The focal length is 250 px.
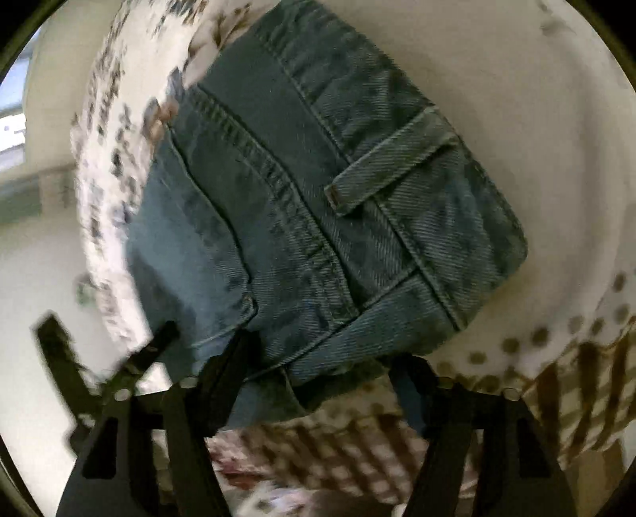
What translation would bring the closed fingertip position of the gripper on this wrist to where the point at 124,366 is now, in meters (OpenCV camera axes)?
(-0.155, 0.038, 0.004)

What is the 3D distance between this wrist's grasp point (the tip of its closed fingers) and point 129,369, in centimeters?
15.6

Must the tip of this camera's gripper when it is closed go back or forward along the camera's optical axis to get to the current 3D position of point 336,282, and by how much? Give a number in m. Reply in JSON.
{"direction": "back", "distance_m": 0.037}

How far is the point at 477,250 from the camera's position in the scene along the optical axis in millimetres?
68

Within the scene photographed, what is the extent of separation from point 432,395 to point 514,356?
8.4 centimetres

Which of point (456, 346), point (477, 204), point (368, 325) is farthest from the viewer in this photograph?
point (456, 346)

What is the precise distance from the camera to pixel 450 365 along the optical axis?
125 mm

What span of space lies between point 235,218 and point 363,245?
0.07 meters

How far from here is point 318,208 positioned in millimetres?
92

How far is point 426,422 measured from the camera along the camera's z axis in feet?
0.20

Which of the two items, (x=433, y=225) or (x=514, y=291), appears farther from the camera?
(x=514, y=291)

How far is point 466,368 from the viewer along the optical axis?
119 mm

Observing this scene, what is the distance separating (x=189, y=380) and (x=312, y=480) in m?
0.28

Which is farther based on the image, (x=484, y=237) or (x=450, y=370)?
(x=450, y=370)

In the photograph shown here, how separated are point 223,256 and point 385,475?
0.25 meters

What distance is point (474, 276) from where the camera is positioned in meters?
0.07

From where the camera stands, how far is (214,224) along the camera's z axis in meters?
0.12

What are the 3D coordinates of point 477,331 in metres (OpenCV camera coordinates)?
(0.089, 0.033, 0.112)

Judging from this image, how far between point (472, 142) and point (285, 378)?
0.15 meters

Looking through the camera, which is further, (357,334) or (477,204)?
(357,334)

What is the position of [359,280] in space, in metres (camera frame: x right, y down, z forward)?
(0.015, 0.003, 0.088)

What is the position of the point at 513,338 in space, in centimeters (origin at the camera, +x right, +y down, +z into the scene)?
(10.9, 3.8, 10.0)

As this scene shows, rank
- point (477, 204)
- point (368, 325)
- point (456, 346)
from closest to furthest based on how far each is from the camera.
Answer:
point (477, 204), point (368, 325), point (456, 346)

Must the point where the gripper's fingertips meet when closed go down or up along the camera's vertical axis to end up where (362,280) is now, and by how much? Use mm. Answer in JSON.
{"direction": "up", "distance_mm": 33}

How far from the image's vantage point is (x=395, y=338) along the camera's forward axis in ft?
0.28

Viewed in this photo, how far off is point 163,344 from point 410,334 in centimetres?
18.5

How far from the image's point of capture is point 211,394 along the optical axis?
0.236 feet
